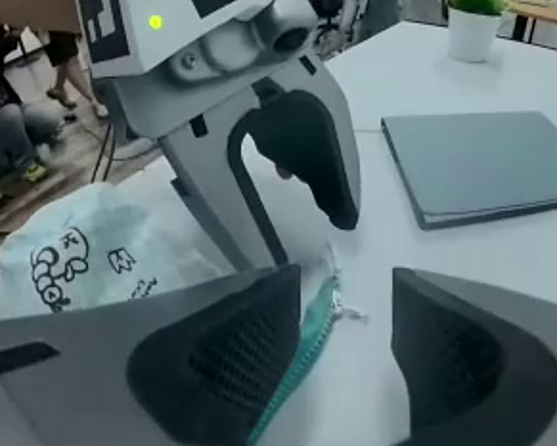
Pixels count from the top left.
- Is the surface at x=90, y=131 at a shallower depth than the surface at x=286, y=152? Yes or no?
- no
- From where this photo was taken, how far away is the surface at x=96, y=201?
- Maybe 17.5 cm.
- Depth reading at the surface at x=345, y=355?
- The surface at x=345, y=355 sits about 16.0 cm away.
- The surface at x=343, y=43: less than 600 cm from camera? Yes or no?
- yes
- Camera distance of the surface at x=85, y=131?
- Somewhere near 197.2 cm.
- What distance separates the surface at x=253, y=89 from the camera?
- It's about 13.8 cm away.
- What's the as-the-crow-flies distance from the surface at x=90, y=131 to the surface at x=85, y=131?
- I'd say 6.7 cm.
